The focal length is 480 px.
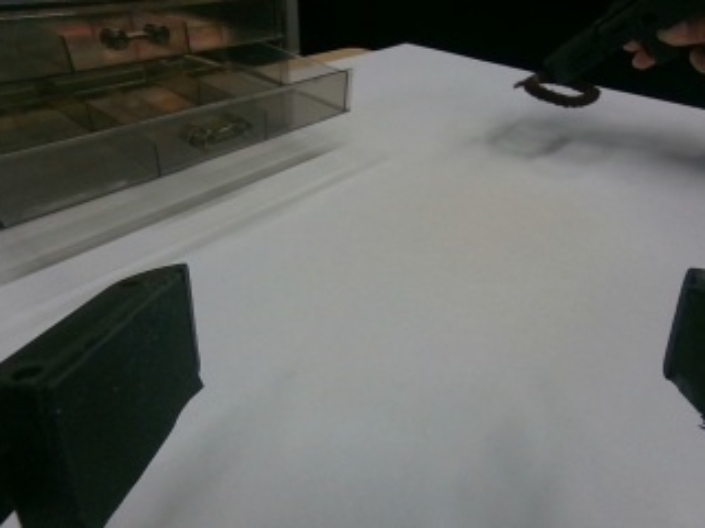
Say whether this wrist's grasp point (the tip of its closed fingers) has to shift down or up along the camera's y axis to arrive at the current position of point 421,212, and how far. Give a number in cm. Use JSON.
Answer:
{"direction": "up", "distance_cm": 3.9}

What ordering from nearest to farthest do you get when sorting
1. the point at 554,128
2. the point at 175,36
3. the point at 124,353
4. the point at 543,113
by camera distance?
the point at 124,353
the point at 175,36
the point at 554,128
the point at 543,113

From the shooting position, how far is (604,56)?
0.345m

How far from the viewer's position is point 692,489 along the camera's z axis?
15.2 centimetres

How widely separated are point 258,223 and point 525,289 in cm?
15.4

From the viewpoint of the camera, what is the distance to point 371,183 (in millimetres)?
328

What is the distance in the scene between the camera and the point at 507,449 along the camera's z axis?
0.540 feet

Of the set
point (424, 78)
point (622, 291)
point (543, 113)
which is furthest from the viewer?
point (424, 78)

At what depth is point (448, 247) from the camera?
10.52 inches

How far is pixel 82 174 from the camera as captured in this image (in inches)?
8.97

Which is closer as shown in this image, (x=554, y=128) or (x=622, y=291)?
(x=622, y=291)

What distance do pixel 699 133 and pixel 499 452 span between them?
0.441m

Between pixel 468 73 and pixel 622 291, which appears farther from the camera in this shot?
pixel 468 73

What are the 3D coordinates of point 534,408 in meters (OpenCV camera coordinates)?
(0.070, 0.056, 0.179)

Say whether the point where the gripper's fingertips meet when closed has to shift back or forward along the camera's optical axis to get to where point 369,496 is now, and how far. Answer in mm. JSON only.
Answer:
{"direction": "forward", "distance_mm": 40}

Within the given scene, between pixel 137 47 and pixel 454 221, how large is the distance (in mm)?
213

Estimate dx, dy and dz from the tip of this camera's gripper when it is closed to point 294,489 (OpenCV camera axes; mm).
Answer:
(-36, 65, 41)

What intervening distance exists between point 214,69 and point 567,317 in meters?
0.274

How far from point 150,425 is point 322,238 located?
0.654 ft

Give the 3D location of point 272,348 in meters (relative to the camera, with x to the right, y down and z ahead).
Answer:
(-0.033, 0.036, 0.203)

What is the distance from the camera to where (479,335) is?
0.210m

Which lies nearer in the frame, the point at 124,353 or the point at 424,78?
the point at 124,353

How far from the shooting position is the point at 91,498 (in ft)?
0.207

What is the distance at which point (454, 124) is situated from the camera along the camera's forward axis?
42.9 centimetres

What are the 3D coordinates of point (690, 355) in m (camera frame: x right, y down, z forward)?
(0.060, 0.016, 0.080)

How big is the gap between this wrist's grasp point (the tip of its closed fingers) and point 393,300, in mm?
118

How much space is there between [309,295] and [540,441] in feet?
0.390
